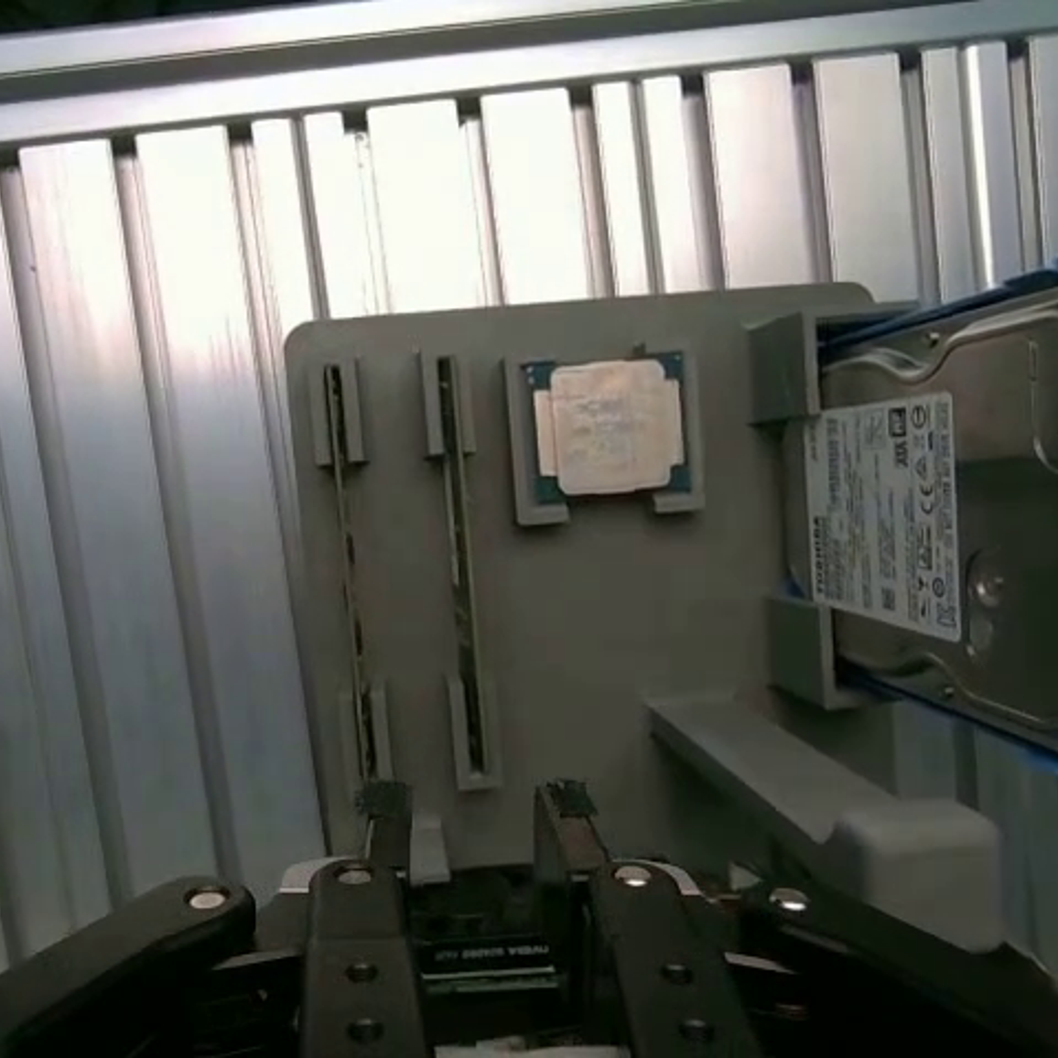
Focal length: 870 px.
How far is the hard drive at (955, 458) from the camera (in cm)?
22.0
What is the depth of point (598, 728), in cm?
30.6
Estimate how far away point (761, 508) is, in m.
0.303
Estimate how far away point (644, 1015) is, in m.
0.077
